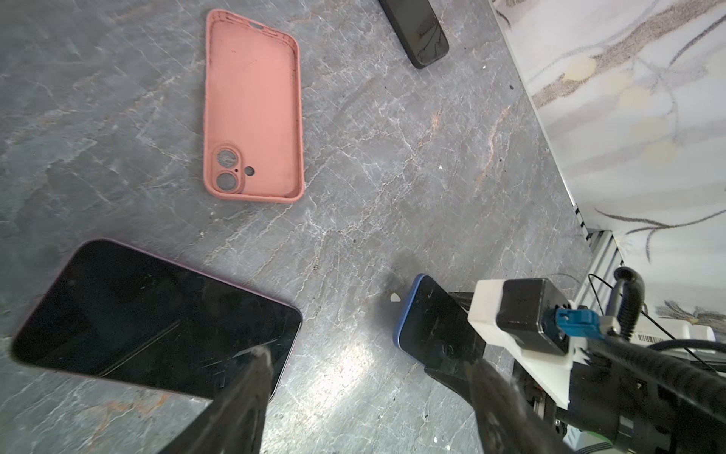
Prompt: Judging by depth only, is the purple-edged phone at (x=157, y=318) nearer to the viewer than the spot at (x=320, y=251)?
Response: yes

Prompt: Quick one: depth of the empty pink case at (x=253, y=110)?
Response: Maybe 21.7 cm.

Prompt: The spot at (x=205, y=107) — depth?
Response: It's roughly 19.8 cm from the lens.

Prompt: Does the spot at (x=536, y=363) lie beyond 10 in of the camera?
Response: no

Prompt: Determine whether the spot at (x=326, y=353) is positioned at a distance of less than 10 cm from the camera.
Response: no

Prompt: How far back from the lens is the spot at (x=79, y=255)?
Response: Roughly 15.0 cm from the viewpoint.

